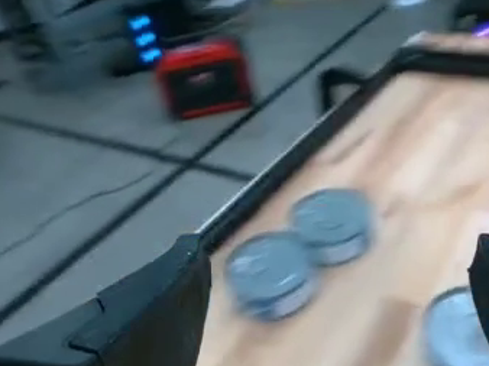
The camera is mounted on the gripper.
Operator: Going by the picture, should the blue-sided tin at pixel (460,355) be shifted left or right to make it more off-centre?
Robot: Right.
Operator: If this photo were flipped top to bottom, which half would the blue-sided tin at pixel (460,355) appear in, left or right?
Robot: Right.
